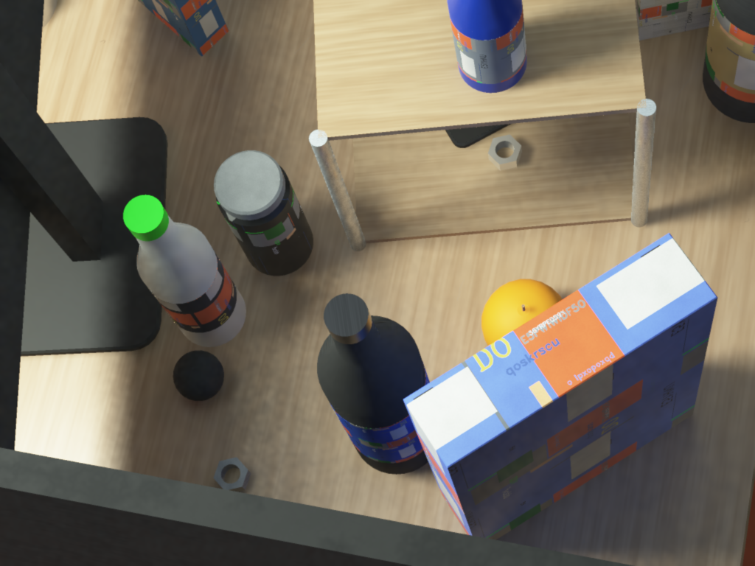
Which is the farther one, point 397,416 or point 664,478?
point 664,478

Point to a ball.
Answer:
[198,375]

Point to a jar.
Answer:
(263, 212)

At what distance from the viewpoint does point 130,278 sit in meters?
1.427

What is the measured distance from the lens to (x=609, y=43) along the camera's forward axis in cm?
121.3

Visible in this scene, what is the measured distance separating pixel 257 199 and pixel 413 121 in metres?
0.154

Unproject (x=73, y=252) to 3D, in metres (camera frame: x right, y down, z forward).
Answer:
(-0.263, -0.026, 1.418)

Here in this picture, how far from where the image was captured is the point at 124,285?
1.426 m

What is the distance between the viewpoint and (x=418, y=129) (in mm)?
1210

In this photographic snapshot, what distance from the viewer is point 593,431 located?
1187 mm

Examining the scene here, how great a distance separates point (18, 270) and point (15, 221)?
3.9 cm

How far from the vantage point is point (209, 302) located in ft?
4.326

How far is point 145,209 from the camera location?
1.202 metres

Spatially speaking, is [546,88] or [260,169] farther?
[260,169]

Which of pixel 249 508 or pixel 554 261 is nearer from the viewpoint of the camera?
pixel 249 508

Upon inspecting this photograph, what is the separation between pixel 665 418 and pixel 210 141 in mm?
480

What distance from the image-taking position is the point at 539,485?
4.063ft

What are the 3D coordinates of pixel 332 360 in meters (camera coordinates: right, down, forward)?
(-0.032, 0.054, 1.154)

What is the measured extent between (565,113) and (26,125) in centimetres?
41.0
